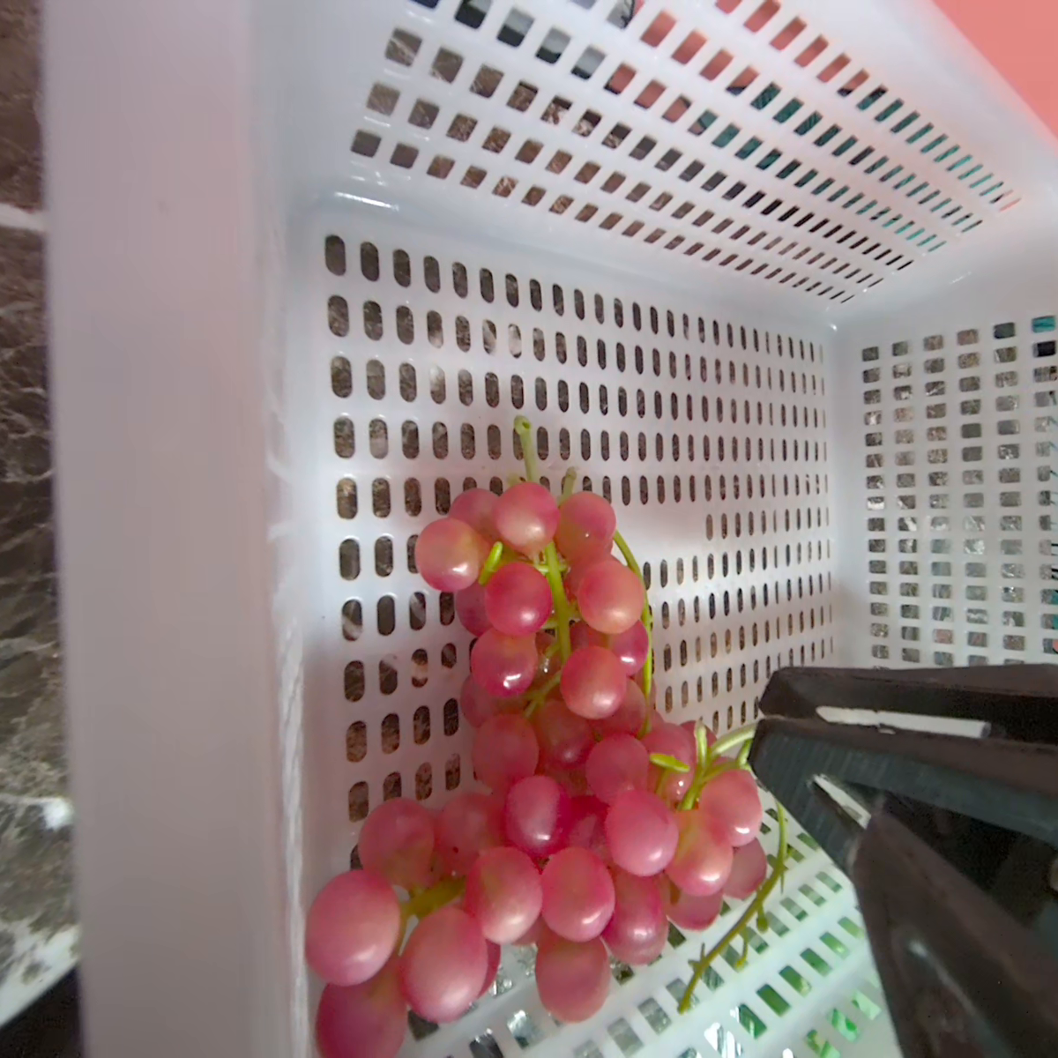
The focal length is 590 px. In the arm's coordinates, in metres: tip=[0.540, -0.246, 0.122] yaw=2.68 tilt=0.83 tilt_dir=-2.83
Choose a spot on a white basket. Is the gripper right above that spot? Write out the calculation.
White basket: at (807, 358)
Where the gripper would land: (360, 724)
Error right in the picture ~ 0.225 m
Error up in the picture ~ 0.140 m
Picture right, in the arm's axes = (cos(yaw), sin(yaw)) = (cos(2.68), sin(2.68)) = (-0.895, 0.445)
Picture up, in the arm's axes = (-sin(yaw), cos(yaw)) = (-0.445, -0.895)
Move = error right * picture right + error up * picture up = 0.225 * (-0.895, 0.445) + 0.140 * (-0.445, -0.895) = (-0.264, -0.025) m
Target = tip + move = (0.540, -0.246) + (-0.264, -0.025) = (0.276, -0.271) m
Length of the move = sqrt((-0.264)**2 + (-0.025)**2) = 0.265 m
Lined up (within 0.02 m)? 0.265 >= 0.02, so no
